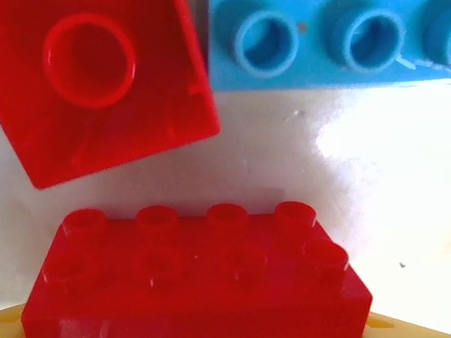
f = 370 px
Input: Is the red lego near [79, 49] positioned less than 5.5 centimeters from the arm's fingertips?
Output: no
